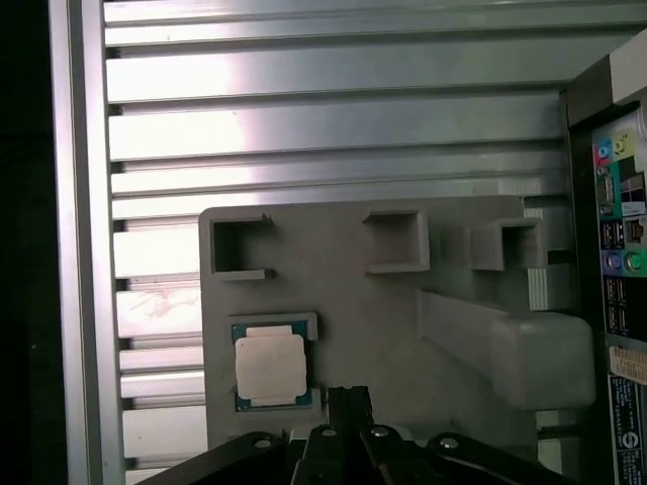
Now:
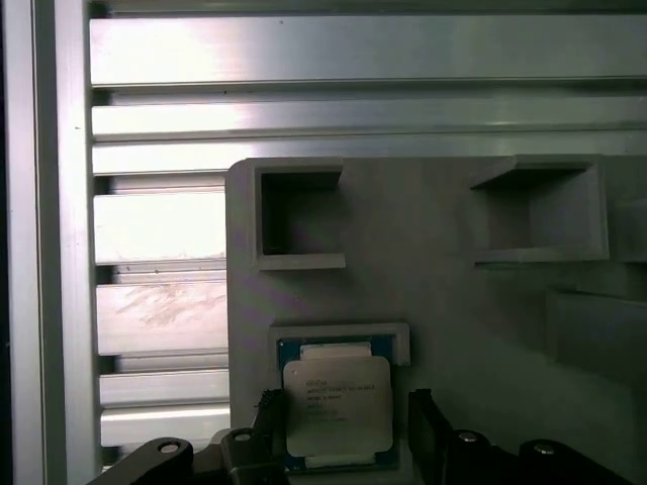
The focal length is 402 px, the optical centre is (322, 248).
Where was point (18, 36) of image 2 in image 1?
[64, 130]
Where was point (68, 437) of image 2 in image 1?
[100, 392]
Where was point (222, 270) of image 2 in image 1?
[198, 280]
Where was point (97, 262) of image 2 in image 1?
[116, 277]
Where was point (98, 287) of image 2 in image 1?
[117, 293]
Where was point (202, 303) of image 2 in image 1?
[185, 302]
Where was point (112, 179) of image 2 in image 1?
[125, 221]
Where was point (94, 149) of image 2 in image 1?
[113, 202]
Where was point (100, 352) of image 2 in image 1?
[120, 335]
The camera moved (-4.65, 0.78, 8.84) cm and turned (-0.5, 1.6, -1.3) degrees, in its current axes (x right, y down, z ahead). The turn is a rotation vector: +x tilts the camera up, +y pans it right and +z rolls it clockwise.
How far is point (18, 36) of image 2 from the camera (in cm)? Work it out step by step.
In image 1: (64, 130)
Lens distortion: small
With the camera's turn undone = (64, 130) rotated by (0.5, -1.6, 1.3) degrees = (50, 118)
Parallax in y = 118 - 36 = 82 px
Pixels from centre = 118 - 248 = -130 px
Depth = (focal length · move down - pixels from centre · move ahead) / parallax = (402 · 0.78 - (-130) · 8.84) / 82 = (313.56 - (-1149.2)) / 82 = 1462.76 / 82 = 17.8 cm
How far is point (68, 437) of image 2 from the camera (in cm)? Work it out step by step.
In image 1: (100, 392)
Lens distortion: small
With the camera's turn undone = (100, 392) rotated by (0.5, -1.6, 1.3) degrees = (83, 385)
Parallax in y = 385 - 437 = -52 px
Pixels from centre = 385 - 248 = 137 px
Depth = (focal length · move down - pixels from centre · move ahead) / parallax = (402 · 0.78 - 137 · 8.84) / (-52) = (313.56 - 1211.08) / (-52) = -897.52 / (-52) = 17.3 cm
